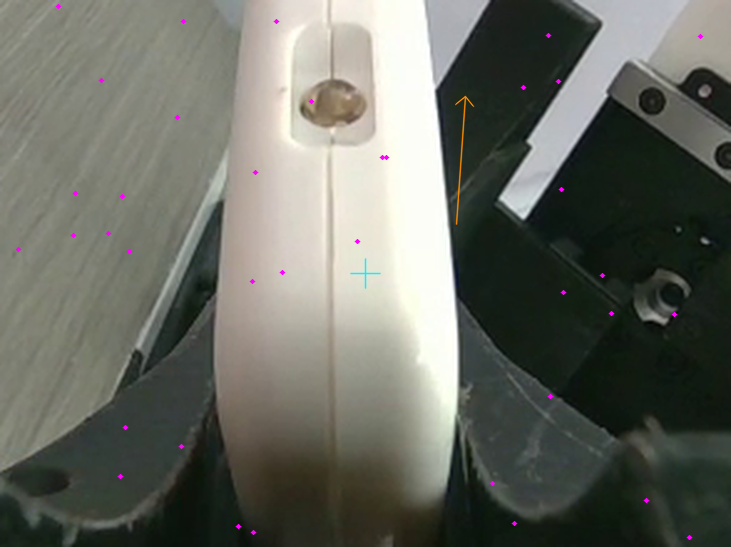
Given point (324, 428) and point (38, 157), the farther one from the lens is point (38, 157).
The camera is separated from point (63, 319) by 19 inches.
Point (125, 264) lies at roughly 21 inches from the camera.
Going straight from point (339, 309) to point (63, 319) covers 17 inches.
